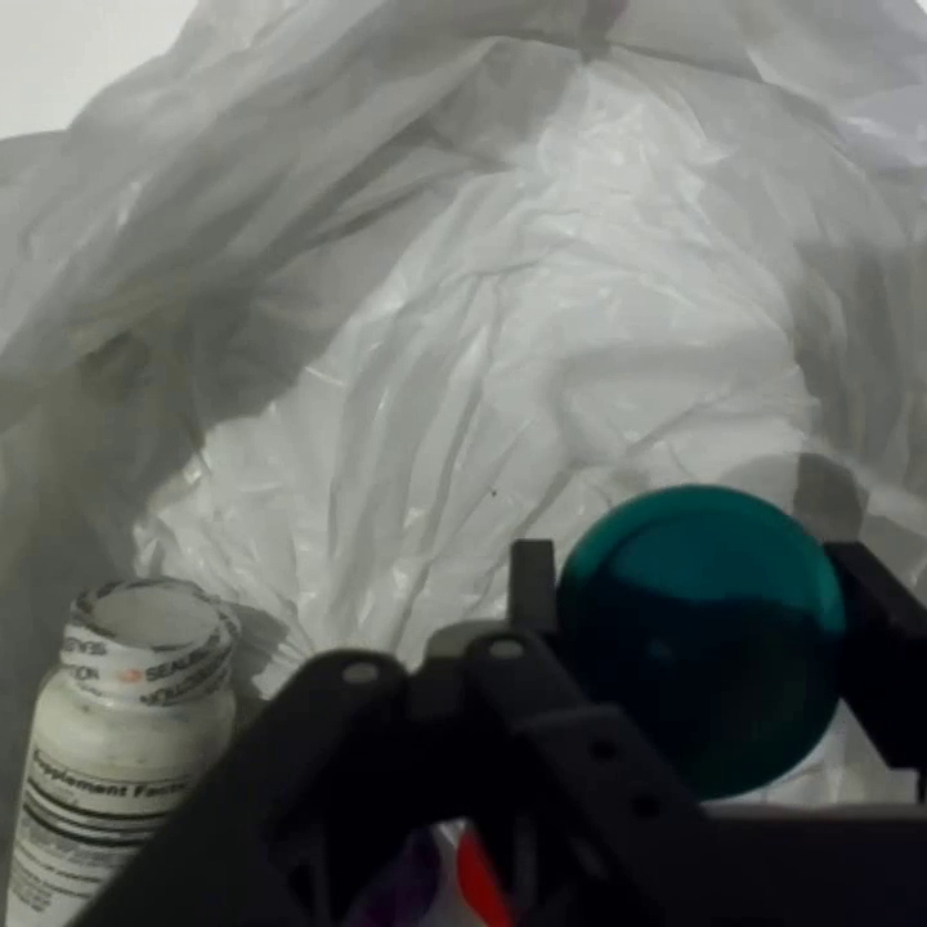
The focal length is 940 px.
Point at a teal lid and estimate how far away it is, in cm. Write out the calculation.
Pixel: (701, 616)
Endpoints: (600, 520), (825, 730)
Span in pixels = √((825 − 600)² + (730 − 520)²) = 308 px
Real span ≈ 5.1 cm
Depth = focal length × real span ÷ span in pixels = 940 × 5.1 ÷ 308 = 15.6 cm
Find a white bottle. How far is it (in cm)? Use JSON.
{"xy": [134, 710], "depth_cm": 21.3}
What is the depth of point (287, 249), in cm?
21.6
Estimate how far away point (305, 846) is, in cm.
9.1
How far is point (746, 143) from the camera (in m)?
0.202
